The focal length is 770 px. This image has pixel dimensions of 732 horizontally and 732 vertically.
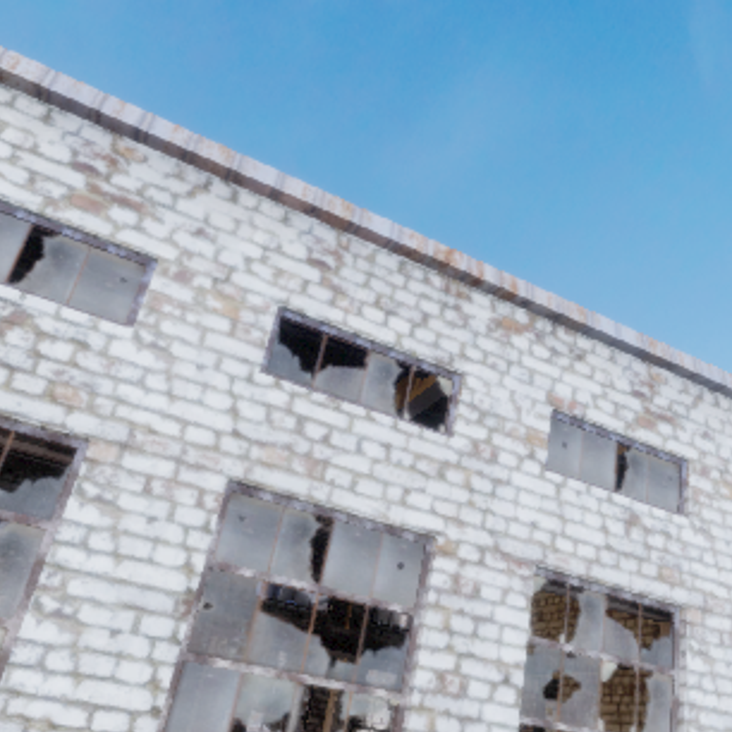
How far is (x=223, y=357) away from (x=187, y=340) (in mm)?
478

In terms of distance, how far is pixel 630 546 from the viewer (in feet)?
37.6

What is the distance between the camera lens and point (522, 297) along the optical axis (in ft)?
39.7

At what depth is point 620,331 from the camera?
12680 millimetres

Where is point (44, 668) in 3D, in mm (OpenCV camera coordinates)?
(-3256, 3148, 8232)

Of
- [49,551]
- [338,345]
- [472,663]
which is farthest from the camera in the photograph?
[338,345]

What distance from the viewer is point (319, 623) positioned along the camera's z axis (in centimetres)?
2662

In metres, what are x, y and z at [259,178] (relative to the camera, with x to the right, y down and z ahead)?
(-1.39, -2.56, 11.04)

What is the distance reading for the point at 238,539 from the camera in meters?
27.7

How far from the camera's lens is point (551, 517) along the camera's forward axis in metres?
11.1

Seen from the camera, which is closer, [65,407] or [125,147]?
[65,407]

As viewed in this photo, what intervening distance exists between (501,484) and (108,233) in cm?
623

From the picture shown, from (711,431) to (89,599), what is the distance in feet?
33.6

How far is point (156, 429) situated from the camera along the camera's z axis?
955 cm

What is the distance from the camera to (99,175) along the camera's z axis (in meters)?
10.5

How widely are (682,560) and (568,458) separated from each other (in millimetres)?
5779

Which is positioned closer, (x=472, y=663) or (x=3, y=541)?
(x=472, y=663)

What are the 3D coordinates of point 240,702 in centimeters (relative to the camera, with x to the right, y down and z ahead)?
(-422, 1173, 2672)

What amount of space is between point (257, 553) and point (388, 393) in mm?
13685

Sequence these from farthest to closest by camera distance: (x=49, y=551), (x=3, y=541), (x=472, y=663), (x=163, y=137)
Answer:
(x=3, y=541)
(x=163, y=137)
(x=472, y=663)
(x=49, y=551)

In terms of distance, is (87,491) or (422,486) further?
(422,486)

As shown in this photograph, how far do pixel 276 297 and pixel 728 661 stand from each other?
8.99m

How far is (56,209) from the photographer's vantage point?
1013 centimetres
